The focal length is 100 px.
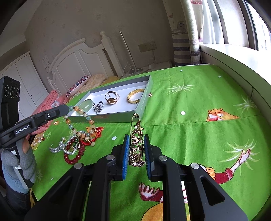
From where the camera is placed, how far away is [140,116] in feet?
0.712

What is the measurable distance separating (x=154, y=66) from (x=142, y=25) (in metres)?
0.445

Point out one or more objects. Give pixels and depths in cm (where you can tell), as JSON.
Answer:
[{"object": "green cloth", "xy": [194, 129], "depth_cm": 15.0}, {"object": "windowsill", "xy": [237, 56]}, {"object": "bracelet", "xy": [79, 110]}, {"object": "gold filigree pin", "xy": [136, 144], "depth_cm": 11.8}]

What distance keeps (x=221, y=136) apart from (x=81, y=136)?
285mm

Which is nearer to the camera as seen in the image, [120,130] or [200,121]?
[200,121]

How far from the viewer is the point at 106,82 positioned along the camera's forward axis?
41.64 inches

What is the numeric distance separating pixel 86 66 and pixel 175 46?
1.080 meters

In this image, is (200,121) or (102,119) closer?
(200,121)

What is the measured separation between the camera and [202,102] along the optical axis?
188 millimetres

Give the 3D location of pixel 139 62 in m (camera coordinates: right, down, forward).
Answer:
(0.039, -0.534, 1.036)

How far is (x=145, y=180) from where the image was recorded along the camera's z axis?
121 mm

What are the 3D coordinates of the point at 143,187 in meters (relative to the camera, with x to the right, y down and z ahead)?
(0.009, 0.100, 0.113)

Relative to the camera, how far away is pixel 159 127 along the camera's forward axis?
0.185 metres

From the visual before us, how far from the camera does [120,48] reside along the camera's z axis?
967 millimetres

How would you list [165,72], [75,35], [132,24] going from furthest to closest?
[75,35] > [132,24] > [165,72]

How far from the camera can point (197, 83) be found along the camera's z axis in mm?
247

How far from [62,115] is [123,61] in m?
1.077

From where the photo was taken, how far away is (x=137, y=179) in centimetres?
12.5
